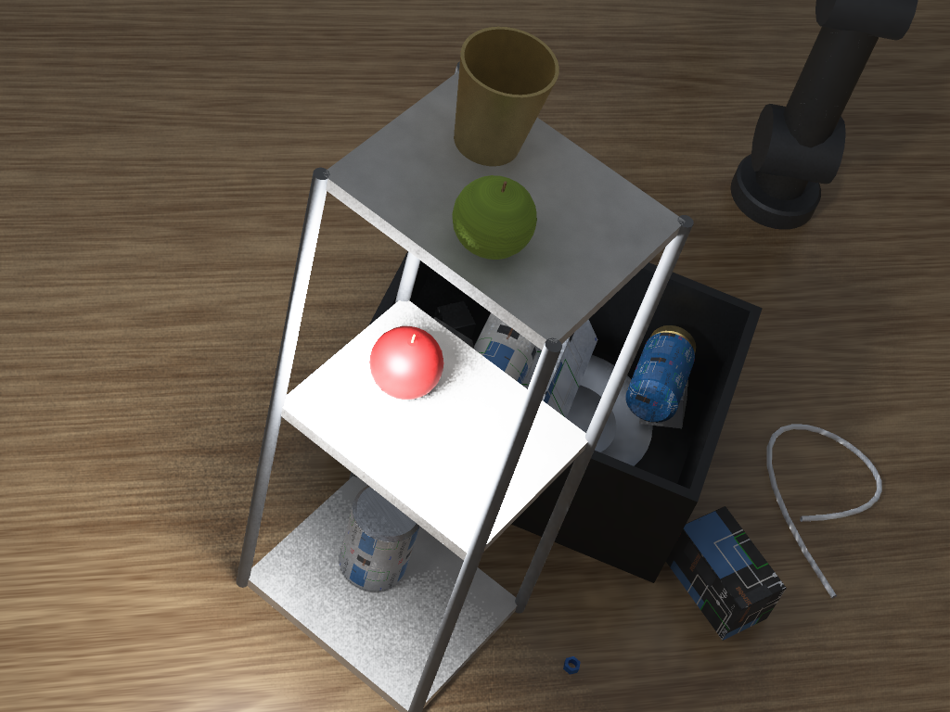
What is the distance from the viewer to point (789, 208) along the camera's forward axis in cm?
243.8

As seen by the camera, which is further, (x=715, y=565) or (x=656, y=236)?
(x=715, y=565)

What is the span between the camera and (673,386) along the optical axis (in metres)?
2.070

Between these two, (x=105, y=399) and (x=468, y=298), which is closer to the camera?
(x=105, y=399)

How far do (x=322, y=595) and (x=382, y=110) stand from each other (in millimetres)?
760

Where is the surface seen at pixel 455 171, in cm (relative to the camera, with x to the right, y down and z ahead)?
(-1.6, -15.1, 150.1)

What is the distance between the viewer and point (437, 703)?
1.928 metres

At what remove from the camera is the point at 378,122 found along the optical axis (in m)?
2.432

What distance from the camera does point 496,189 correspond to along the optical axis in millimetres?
1413

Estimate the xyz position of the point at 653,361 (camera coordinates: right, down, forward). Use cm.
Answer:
(20.4, 0.6, 209.2)

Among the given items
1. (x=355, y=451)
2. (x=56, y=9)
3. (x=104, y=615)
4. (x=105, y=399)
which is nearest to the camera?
(x=355, y=451)

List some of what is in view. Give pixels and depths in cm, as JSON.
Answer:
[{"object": "can", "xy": [376, 542], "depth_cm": 189.9}, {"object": "jar", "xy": [661, 375], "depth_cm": 207.1}]

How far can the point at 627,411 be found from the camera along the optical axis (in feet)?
7.221

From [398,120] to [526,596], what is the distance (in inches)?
26.01

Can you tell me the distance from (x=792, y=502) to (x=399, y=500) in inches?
26.68

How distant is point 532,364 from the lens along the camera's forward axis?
2094mm

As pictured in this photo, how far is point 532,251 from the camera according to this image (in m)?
1.464

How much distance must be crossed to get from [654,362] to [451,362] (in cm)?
37.9
